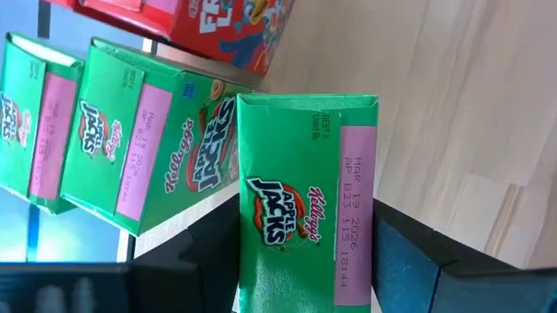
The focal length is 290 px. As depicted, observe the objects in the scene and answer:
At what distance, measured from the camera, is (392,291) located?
0.078 metres

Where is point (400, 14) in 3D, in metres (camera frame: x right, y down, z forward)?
(0.080, -0.093, 0.188)

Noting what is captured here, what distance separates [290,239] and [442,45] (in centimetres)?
21.6

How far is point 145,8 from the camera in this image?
0.325ft

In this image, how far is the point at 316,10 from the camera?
0.656ft

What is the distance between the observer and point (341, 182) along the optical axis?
0.266ft

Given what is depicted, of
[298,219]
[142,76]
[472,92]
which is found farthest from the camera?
[472,92]

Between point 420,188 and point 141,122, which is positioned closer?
point 141,122

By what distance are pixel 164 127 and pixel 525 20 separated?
25.8 centimetres

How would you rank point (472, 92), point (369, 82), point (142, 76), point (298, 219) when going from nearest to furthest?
point (298, 219) < point (142, 76) < point (369, 82) < point (472, 92)

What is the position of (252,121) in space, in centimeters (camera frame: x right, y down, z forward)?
(-0.7, -1.0, 8.0)

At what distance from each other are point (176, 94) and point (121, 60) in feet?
0.078

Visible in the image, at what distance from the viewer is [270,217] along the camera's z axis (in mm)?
83

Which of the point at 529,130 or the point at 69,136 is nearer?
the point at 69,136

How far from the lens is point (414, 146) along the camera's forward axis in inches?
9.32

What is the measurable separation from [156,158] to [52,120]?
48mm

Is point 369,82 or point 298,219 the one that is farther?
point 369,82

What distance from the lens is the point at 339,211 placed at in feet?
0.269

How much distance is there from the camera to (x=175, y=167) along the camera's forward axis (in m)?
0.123

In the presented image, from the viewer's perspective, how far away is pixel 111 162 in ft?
0.366

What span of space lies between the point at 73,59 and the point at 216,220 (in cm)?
8.7

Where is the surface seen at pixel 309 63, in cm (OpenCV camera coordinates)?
(2.2, -6.7, 20.6)
